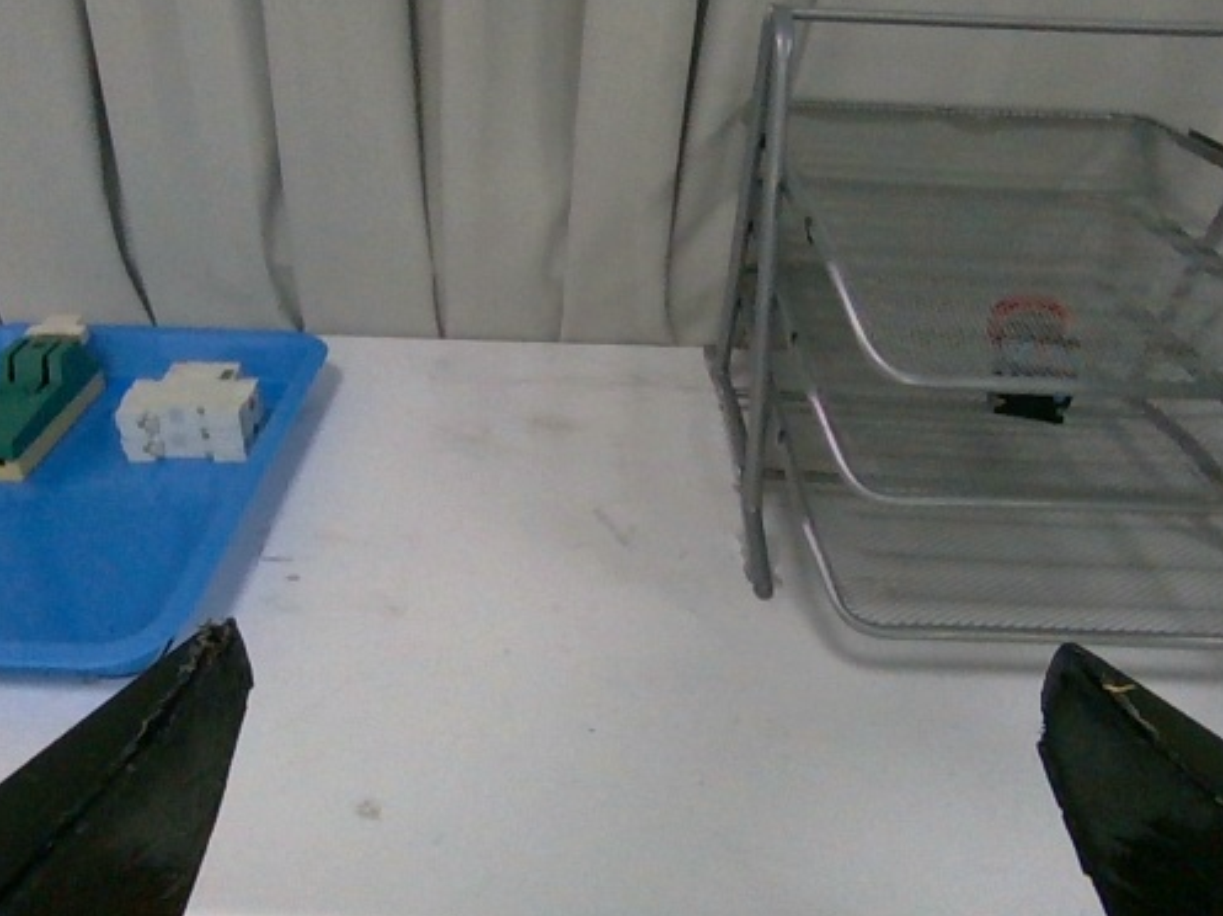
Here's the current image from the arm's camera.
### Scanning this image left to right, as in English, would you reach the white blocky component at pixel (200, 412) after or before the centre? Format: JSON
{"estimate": "before"}

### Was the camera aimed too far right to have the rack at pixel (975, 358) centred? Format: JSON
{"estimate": "no"}

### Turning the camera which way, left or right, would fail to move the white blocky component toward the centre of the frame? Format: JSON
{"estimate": "right"}

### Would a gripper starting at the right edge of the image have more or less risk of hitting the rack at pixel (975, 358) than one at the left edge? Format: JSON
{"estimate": "more"}

